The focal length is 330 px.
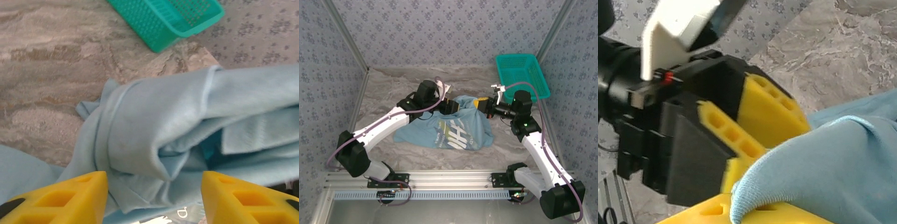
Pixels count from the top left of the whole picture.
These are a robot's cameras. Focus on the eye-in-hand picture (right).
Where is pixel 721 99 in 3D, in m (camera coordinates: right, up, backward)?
(-0.019, 0.009, -0.239)

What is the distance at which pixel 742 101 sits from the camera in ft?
0.76

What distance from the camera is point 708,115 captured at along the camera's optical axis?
17.7 cm

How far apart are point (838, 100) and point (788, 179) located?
489mm

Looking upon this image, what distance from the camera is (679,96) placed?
7.10 inches

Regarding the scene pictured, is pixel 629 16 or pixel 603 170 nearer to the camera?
pixel 629 16

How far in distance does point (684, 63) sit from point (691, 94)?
4.4cm

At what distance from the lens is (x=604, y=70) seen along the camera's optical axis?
0.671 ft

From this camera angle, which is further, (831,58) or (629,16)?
(629,16)

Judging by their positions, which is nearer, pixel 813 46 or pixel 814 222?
pixel 814 222

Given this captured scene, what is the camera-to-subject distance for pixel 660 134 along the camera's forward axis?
0.594 feet

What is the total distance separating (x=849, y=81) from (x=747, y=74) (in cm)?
38.6

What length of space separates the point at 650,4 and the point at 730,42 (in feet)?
0.74

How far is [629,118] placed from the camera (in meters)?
0.19

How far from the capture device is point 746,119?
23.5 cm

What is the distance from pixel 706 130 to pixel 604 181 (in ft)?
2.44

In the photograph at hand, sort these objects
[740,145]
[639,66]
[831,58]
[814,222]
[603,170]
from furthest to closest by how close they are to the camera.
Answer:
[603,170]
[831,58]
[639,66]
[740,145]
[814,222]

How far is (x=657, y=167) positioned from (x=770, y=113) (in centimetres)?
8.3

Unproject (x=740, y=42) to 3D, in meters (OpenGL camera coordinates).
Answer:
(-0.020, 0.189, -0.870)

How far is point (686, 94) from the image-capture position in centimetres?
18.5

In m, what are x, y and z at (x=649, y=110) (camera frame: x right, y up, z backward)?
(-0.058, 0.001, -0.191)

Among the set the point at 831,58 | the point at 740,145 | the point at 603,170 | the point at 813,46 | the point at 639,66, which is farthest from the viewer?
the point at 603,170

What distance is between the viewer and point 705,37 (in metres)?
0.19
